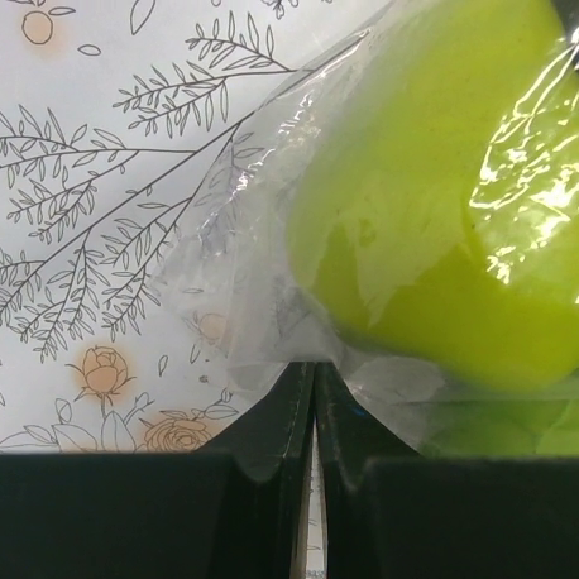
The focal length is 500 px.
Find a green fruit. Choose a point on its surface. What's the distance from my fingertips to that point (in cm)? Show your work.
Where the fingertips would meet: at (314, 368), depth: about 14.9 cm
Green fruit: at (464, 233), depth: about 9.2 cm
Forward = object depth - fingertip depth = 9.2 - 14.9 = -5.7 cm
Right of the fingertips: about 2.8 cm
Down from the fingertips: about -3.2 cm
Total distance = sqrt(forward^2 + right^2 + down^2) = sqrt((-5.7)^2 + 2.8^2 + (-3.2)^2) = 7.1 cm
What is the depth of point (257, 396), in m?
0.18
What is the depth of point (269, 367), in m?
0.17
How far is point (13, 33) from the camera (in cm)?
13.4
